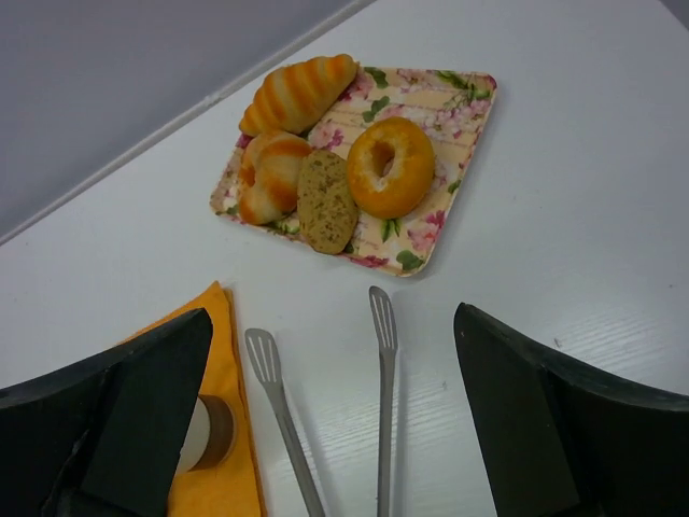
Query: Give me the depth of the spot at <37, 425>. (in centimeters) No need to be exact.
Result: 7
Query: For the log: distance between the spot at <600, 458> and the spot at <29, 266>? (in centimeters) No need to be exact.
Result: 83
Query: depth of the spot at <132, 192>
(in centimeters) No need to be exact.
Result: 62
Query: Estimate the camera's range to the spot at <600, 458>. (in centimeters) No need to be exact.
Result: 6
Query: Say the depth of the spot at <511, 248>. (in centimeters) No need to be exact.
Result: 35
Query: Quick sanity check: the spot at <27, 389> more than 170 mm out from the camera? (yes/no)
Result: No
